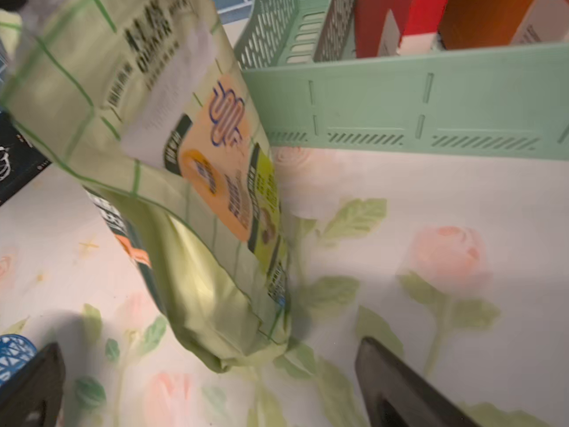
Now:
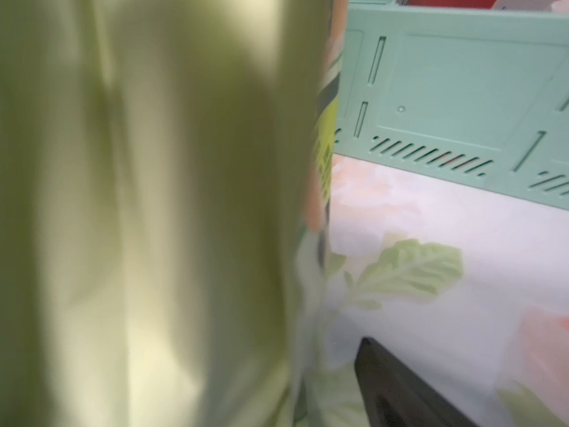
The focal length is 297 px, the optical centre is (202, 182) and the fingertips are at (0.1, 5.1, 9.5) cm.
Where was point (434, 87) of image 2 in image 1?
[351, 101]
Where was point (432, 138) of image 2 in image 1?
[362, 129]
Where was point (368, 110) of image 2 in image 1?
[318, 119]
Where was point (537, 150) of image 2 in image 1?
[425, 125]
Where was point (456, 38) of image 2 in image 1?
[352, 75]
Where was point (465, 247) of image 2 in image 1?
[389, 196]
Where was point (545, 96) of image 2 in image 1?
[414, 97]
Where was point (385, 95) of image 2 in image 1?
[325, 110]
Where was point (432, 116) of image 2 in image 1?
[358, 116]
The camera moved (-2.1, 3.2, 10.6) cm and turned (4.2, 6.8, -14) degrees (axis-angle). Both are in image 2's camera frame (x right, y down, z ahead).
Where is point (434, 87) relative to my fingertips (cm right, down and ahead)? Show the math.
Same point in image 1: (351, 101)
Lens distortion: small
Without the rotation = (351, 101) rotated by (-4.2, -6.8, 14) degrees = (319, 159)
Shift in x = 319 - 434 = -115 px
Pixels from centre = 319 - 202 = 117 px
Depth = (focal length × move right - pixels from centre × move ahead) / shift = (297 × (-2.1) - 117 × 10.6) / (-115) = (-623.7 - 1240.2) / (-115) = -1863.9 / (-115) = 16.2 cm
Right of the camera ≈ 12.7 cm
Down from the camera ≈ -4.9 cm
Offset = (right, down, depth) - fingertips = (12.7, -4.9, 16.2) - (0.1, 5.1, 9.5) = (12.6, -10.0, 6.7) cm
Between the fingers? no
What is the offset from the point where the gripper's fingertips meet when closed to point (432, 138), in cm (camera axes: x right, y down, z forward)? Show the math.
Same point in image 1: (362, 129)
Lens distortion: small
Without the rotation = (362, 129) rotated by (-4.2, -6.8, 14) degrees = (323, 187)
Shift in x = 323 - 432 = -109 px
Pixels from centre = 323 - 202 = 121 px
Depth = (focal length × move right - pixels from centre × move ahead) / shift = (297 × (-2.1) - 121 × 10.6) / (-109) = (-623.7 - 1282.6) / (-109) = -1906.3 / (-109) = 17.5 cm
Right of the camera ≈ 13.6 cm
Down from the camera ≈ -2.4 cm
Offset = (right, down, depth) - fingertips = (13.6, -2.4, 17.5) - (0.1, 5.1, 9.5) = (13.5, -7.5, 8.0) cm
Between the fingers? no
